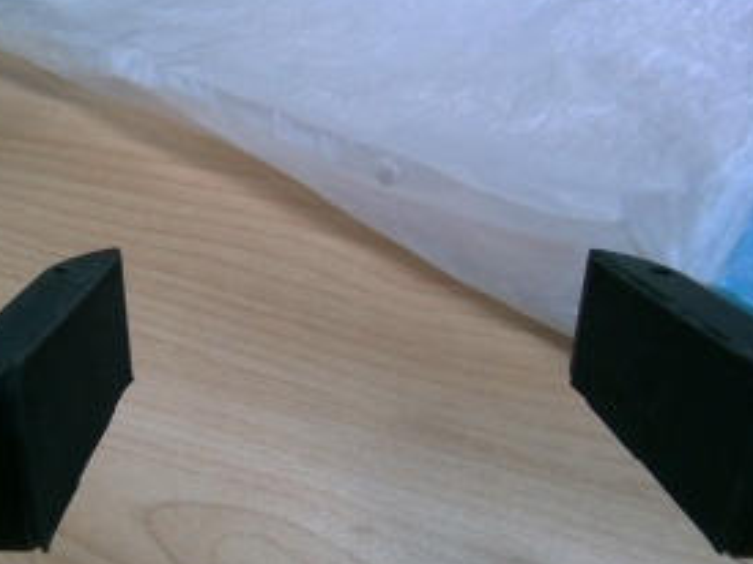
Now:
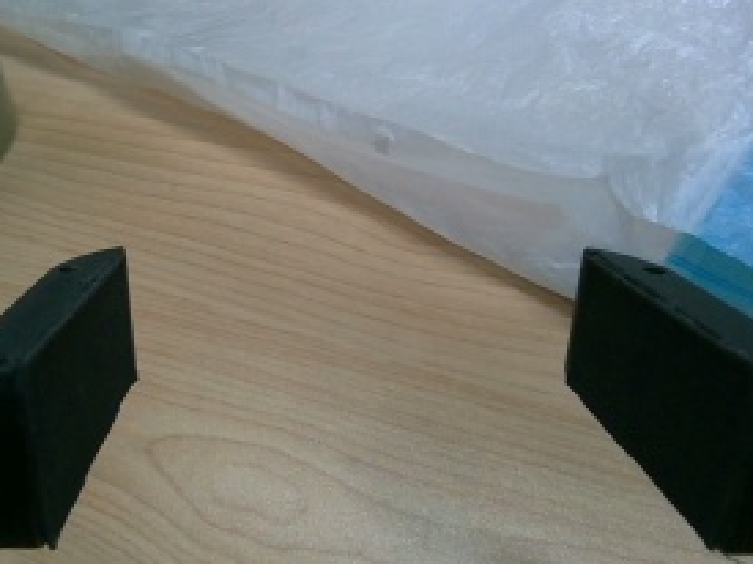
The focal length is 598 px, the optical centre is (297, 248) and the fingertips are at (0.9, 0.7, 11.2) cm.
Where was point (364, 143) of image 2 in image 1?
[367, 174]
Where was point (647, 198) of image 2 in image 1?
[668, 239]
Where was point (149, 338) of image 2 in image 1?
[143, 389]
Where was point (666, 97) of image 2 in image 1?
[679, 118]
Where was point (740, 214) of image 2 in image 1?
out of view
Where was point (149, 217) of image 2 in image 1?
[141, 253]
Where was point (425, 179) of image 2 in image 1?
[432, 214]
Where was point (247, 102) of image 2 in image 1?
[241, 128]
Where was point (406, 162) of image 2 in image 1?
[411, 195]
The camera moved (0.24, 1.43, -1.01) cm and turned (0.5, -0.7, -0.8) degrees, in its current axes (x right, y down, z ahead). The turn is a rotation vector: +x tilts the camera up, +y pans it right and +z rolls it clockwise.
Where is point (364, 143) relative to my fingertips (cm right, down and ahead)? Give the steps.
Same point in image 1: (367, 174)
Lens distortion: small
Corrected for the turn = (367, 174) rotated by (-0.5, 0.7, 0.8) degrees = (375, 180)
Shift in y = 180 - 143 = 37 px
Pixels from centre = 180 - 248 = -68 px
Depth = (focal length × move down - pixels from centre × move ahead) / shift = (598 × 1.43 - (-68) × (-1.01)) / 37 = (855.14 - 68.68) / 37 = 786.46 / 37 = 21.3 cm
Right of the camera = (x - centre x) × depth / focal length = (364 - 297) × 21.3 / 598 = 2.4 cm
Down from the camera = (y - centre y) × depth / focal length = (143 - 248) × 21.3 / 598 = -3.7 cm
From the fingertips = (right, down, depth) - fingertips = (2.4, -3.7, 21.3) - (0.9, 0.7, 11.2) = (1.5, -4.4, 10.1) cm
Between the fingers? no
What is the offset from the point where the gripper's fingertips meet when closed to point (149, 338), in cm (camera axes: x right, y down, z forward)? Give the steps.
Same point in image 1: (143, 389)
Lens distortion: small
Corrected for the turn = (143, 389) rotated by (-0.5, 0.7, 0.8) degrees = (148, 392)
Shift in y = 392 - 338 = 54 px
Pixels from centre = 392 - 248 = 144 px
Depth = (focal length × move down - pixels from centre × move ahead) / shift = (598 × 1.43 - 144 × (-1.01)) / 54 = (855.14 - (-145.44)) / 54 = 1000.58 / 54 = 18.5 cm
Right of the camera = (x - centre x) × depth / focal length = (149 - 297) × 18.5 / 598 = -4.6 cm
Down from the camera = (y - centre y) × depth / focal length = (338 - 248) × 18.5 / 598 = 2.8 cm
From the fingertips = (right, down, depth) - fingertips = (-4.6, 2.8, 18.5) - (0.9, 0.7, 11.2) = (-5.5, 2.1, 7.3) cm
Between the fingers? no
